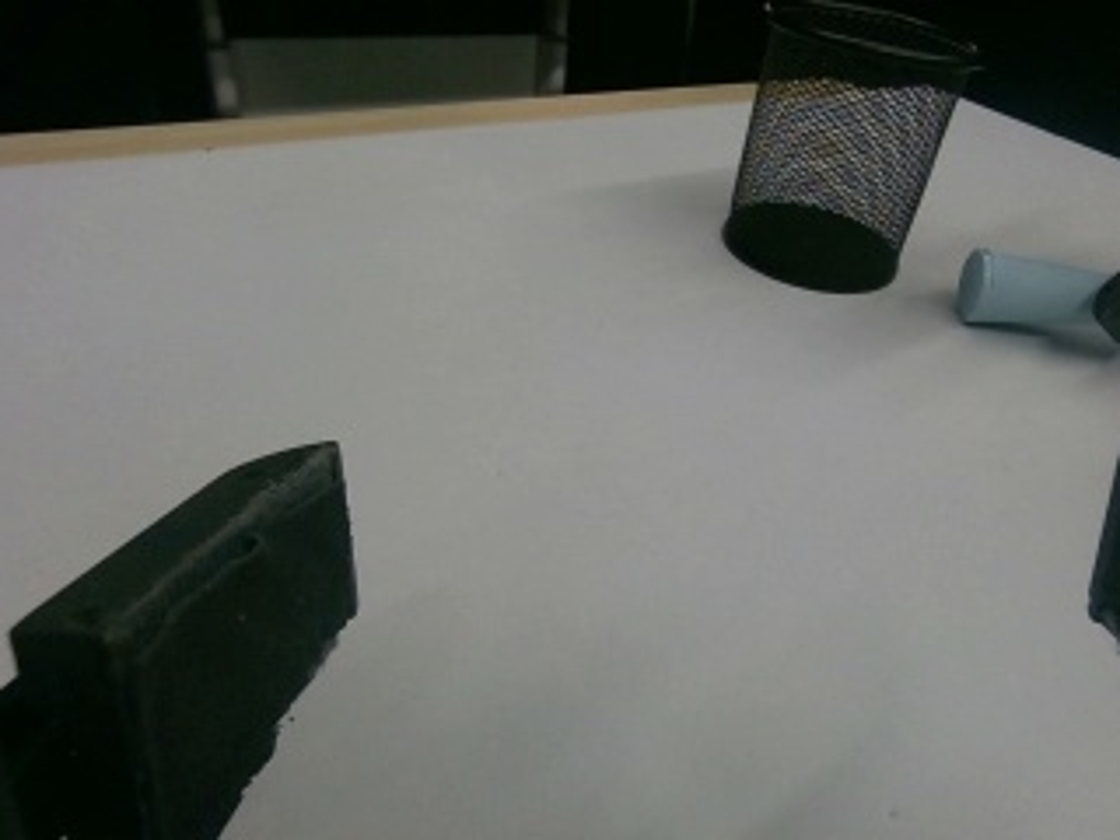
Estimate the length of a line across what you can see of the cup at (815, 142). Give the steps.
Physical size: about 7.6 cm
Edges: (751, 130), (933, 166)
Size in the image = sqrt((933 - 751)^2 + (166 - 130)^2) = 186 px
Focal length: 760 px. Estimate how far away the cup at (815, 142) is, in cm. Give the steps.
Distance = focal length * physical size / size in the image = 760 * 7.6 / 186 = 31.1 cm
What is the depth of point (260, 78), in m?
1.464
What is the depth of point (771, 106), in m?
0.309
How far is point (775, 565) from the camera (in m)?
0.203
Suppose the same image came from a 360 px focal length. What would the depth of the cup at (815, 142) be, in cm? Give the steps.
Distance = focal length * physical size / size in the image = 360 * 7.6 / 186 = 14.7 cm
